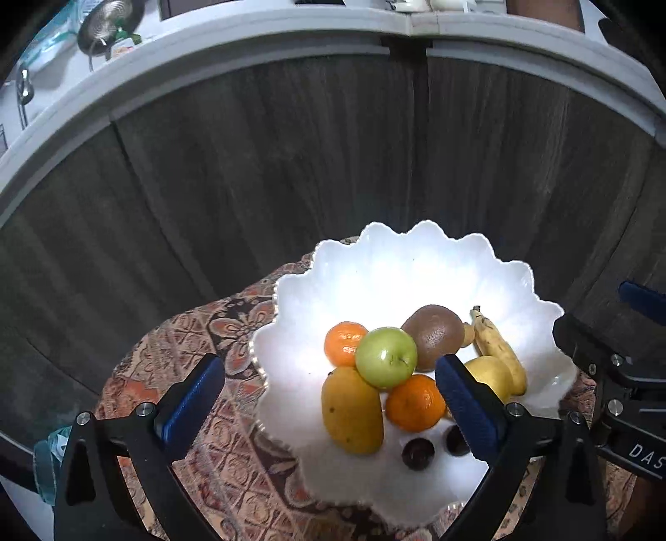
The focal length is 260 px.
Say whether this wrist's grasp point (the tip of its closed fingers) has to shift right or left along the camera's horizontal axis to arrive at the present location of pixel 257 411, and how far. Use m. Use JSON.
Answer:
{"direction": "left", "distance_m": 0.049}

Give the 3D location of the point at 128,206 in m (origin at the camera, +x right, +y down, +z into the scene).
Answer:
(-0.260, -0.098, 0.244)

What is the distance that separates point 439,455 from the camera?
164 millimetres

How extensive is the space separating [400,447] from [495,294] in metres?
0.18

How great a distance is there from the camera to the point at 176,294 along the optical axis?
36.5cm

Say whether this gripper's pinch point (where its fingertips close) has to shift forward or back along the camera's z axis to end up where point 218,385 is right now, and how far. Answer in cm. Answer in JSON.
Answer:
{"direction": "back", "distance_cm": 3.3}

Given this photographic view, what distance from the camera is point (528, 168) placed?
0.23 metres

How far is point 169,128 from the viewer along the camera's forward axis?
0.22 meters

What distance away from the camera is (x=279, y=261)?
0.43 m

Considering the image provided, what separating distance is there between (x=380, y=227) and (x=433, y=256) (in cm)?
6.8

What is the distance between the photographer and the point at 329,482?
13.0 centimetres

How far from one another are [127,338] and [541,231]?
2.250 ft

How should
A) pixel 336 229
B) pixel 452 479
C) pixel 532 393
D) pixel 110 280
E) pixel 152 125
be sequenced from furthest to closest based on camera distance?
pixel 336 229, pixel 110 280, pixel 152 125, pixel 532 393, pixel 452 479

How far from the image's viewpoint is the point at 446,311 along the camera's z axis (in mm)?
206

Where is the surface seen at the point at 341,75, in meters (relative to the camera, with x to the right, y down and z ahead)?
(0.015, -0.290, 0.274)

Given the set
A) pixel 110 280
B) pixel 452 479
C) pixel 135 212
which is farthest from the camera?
pixel 110 280

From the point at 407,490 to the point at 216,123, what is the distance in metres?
0.41

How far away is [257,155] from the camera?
11.92 inches

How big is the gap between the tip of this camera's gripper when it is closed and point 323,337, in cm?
11.4

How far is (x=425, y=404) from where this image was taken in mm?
168

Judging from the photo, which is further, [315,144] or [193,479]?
[315,144]

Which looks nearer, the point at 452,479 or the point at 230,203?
the point at 452,479

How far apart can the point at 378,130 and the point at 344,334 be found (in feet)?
1.10

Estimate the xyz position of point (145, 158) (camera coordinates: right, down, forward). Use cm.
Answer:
(-22.3, -14.9, 22.3)

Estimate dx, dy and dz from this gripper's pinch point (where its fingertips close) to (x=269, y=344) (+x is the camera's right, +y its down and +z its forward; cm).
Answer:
(-5.0, 1.6, 7.1)

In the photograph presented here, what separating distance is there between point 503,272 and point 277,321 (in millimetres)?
234

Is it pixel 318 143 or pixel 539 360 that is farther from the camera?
pixel 318 143
